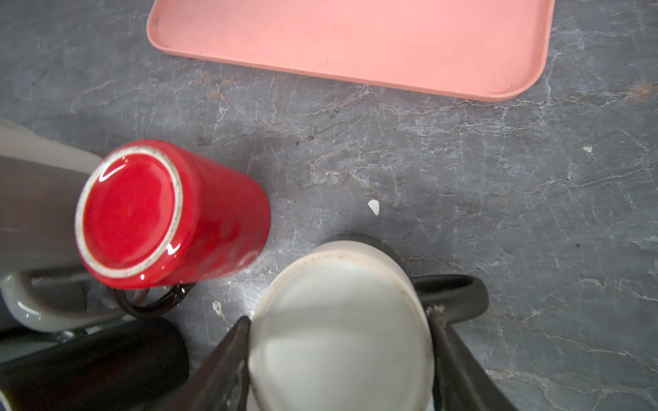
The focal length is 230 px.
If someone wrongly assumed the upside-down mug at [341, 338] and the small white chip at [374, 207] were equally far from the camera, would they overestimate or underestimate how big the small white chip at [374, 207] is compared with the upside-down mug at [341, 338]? underestimate
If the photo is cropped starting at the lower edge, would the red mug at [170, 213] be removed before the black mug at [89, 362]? no
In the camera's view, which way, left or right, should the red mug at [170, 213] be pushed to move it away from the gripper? left
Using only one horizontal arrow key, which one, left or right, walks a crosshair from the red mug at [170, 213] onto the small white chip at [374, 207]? right
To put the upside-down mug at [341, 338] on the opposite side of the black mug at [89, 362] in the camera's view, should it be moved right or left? left
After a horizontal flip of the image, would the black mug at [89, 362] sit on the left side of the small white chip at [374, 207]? no
